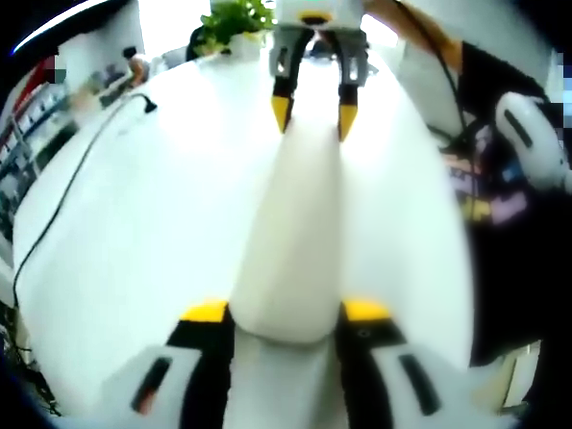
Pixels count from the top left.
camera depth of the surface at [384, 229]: 15.8 cm
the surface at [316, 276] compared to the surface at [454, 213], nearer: the surface at [316, 276]
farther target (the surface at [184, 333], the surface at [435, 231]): the surface at [435, 231]
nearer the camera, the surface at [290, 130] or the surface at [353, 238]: the surface at [353, 238]
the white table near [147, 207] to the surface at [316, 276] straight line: 18.1 cm
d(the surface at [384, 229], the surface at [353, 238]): 3.2 cm
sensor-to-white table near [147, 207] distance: 17.3 cm
